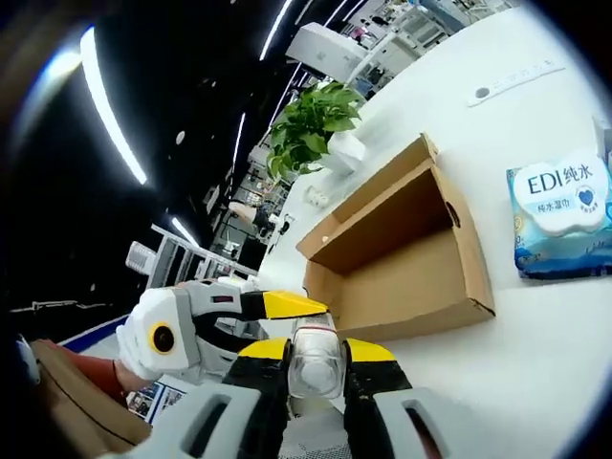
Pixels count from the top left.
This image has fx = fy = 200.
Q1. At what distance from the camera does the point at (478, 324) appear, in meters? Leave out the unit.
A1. 0.147

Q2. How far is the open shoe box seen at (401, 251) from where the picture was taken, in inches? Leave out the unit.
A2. 11.8

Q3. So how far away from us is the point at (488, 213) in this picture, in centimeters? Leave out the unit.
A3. 17.9

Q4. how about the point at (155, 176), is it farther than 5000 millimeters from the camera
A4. No

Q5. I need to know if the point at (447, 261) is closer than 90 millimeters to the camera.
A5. No

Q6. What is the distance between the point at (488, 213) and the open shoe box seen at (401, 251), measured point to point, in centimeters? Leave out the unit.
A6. 15.1

